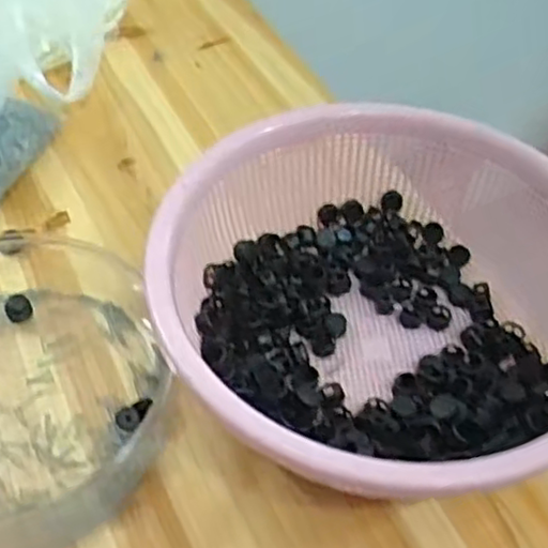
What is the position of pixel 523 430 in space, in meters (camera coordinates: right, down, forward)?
(0.140, 0.088, 0.404)

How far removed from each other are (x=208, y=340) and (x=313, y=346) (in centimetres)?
7.4

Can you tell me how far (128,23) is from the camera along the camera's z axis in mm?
769

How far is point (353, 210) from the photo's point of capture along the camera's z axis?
0.549 m

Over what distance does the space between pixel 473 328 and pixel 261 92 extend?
320 mm

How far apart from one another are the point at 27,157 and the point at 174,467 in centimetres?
30.8

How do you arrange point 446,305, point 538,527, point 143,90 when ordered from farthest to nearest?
point 143,90 > point 446,305 > point 538,527

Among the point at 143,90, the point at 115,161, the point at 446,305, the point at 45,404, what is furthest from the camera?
the point at 143,90

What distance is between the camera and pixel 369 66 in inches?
73.98

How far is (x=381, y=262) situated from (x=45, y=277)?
0.244 m

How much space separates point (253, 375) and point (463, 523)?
152mm

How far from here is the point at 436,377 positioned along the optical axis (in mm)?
459

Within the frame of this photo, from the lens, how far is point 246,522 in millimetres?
418

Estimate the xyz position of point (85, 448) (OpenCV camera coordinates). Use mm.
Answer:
(-111, 103, 441)

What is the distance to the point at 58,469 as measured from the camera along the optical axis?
433mm

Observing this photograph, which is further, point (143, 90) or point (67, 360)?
point (143, 90)

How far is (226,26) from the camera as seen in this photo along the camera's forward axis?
772 mm

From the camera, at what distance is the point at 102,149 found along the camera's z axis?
63.3 centimetres

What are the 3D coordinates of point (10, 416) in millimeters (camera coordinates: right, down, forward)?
(-160, 87, 456)

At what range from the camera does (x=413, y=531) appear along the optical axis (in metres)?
0.413

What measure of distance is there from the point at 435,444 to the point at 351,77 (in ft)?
5.409

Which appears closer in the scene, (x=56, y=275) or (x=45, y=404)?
(x=45, y=404)

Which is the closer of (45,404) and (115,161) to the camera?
(45,404)
